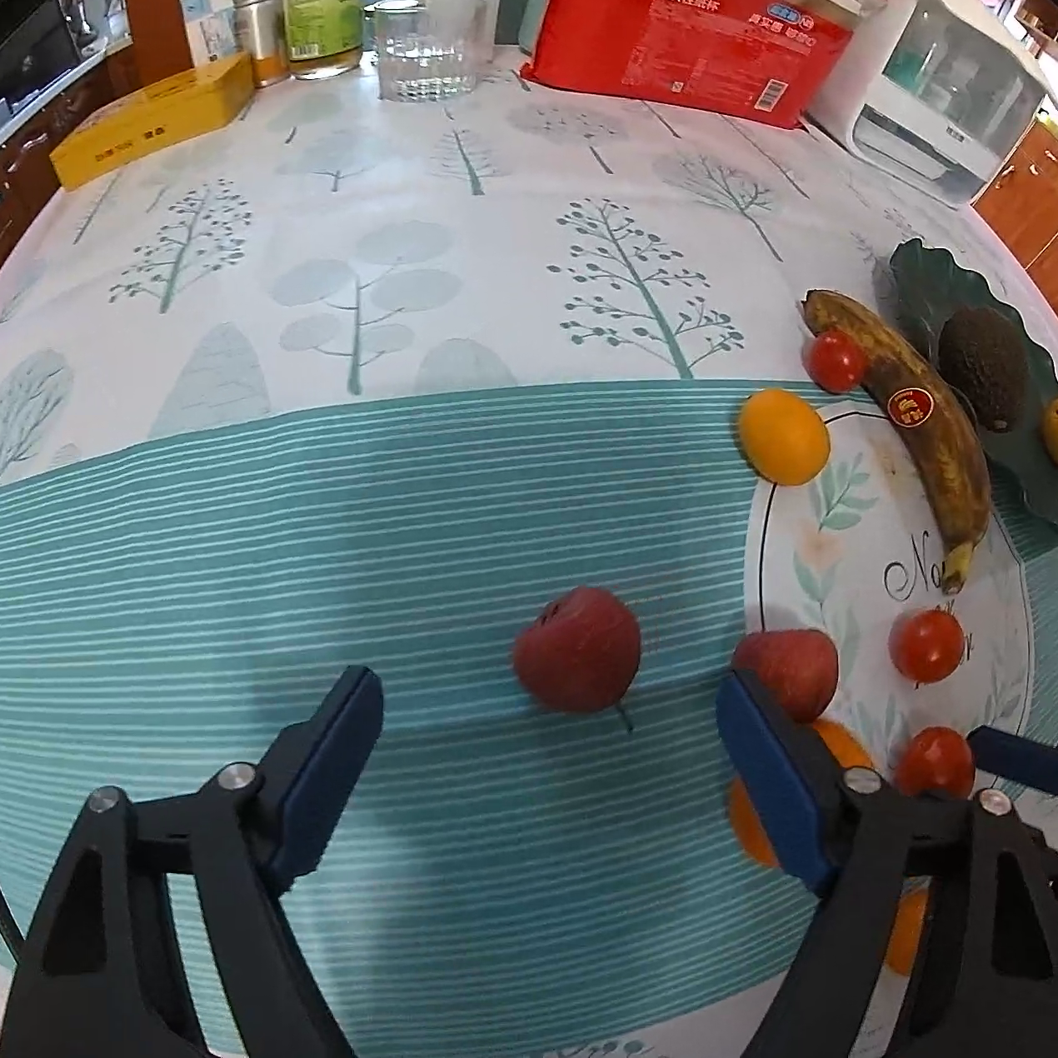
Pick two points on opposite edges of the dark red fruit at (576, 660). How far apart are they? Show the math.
Real span ≈ 3.3 cm
Endpoints: (537, 701), (628, 607)
Apparent span = √((628 − 537)² + (701 − 607)²) = 131 px
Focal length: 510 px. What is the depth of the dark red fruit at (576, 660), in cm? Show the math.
Distance = focal length × real span / apparent span = 510 × 3.3 / 131 = 12.8 cm
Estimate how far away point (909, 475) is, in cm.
19.8
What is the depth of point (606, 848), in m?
0.130
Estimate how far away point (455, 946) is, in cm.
11.3
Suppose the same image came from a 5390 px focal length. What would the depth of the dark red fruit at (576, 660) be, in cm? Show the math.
Distance = focal length × real span / apparent span = 5390 × 3.3 / 131 = 135.8 cm
